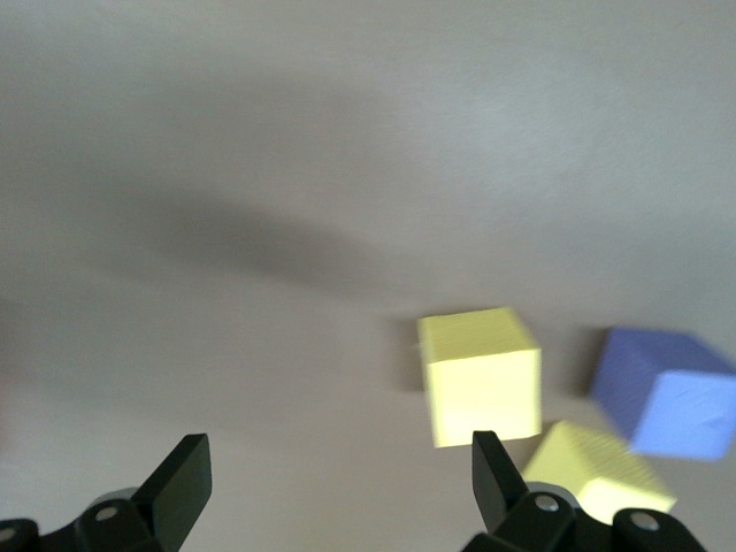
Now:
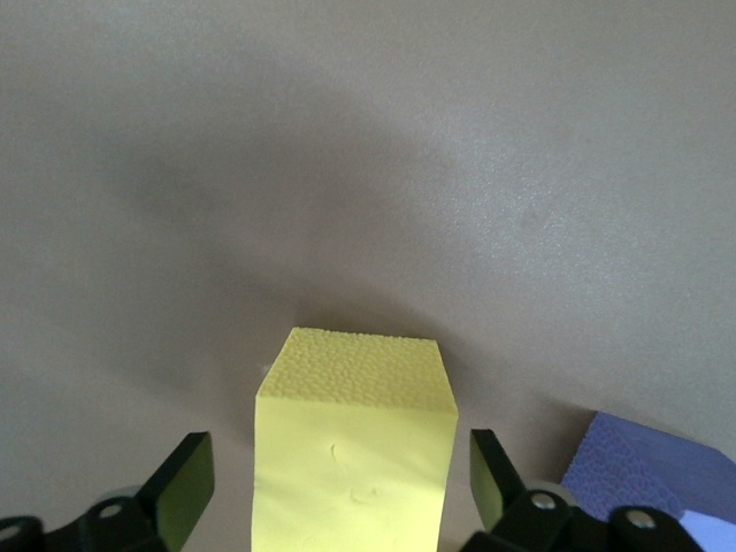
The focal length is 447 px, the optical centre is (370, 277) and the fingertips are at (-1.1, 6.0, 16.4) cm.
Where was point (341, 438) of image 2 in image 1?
[483, 377]
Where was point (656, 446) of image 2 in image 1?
[648, 341]
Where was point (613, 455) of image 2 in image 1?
[624, 352]
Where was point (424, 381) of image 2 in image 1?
[513, 335]
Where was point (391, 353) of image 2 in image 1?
[487, 322]
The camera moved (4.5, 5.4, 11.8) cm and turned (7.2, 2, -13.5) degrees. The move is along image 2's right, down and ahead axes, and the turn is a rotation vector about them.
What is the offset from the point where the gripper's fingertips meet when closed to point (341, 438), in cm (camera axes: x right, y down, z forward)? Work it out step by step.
Match in image 1: (483, 377)
Lens distortion: small
With the camera's turn undone = (483, 377) rotated by (-7.2, -2, 13.5) degrees = (437, 460)
Shift in x = 437 - 341 = 96 px
Pixels from centre = 437 - 370 = 67 px
Depth = (focal length * move right - pixels from centre * move ahead) / shift = (447 * 4.5 - 67 * 11.8) / 96 = (2011.5 - 790.6) / 96 = 1220.9 / 96 = 12.7 cm
Right of the camera = (x - centre x) * depth / focal length = (341 - 370) * 12.7 / 447 = -0.8 cm
Down from the camera = (y - centre y) * depth / focal length = (438 - 277) * 12.7 / 447 = 4.6 cm
Offset = (right, down, depth) - fingertips = (-0.8, 4.6, 12.7) - (-1.1, 6.0, 16.4) = (0.3, -1.4, -3.7) cm
If I closed now, would that point be between the fingertips? maybe
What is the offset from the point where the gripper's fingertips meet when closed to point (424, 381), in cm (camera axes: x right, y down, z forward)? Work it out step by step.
Match in image 1: (513, 335)
Lens distortion: small
With the camera's turn undone = (513, 335) rotated by (-7.2, -2, 13.5) degrees = (476, 423)
Shift in x = 476 - 424 = 52 px
Pixels from centre = 476 - 370 = 106 px
Depth = (focal length * move right - pixels from centre * move ahead) / shift = (447 * 4.5 - 106 * 11.8) / 52 = (2011.5 - 1250.8) / 52 = 760.7 / 52 = 14.6 cm
Right of the camera = (x - centre x) * depth / focal length = (424 - 370) * 14.6 / 447 = 1.8 cm
Down from the camera = (y - centre y) * depth / focal length = (381 - 277) * 14.6 / 447 = 3.4 cm
Offset = (right, down, depth) - fingertips = (1.8, 3.4, 14.6) - (-1.1, 6.0, 16.4) = (2.9, -2.6, -1.8) cm
If I closed now, would that point be between the fingertips? no
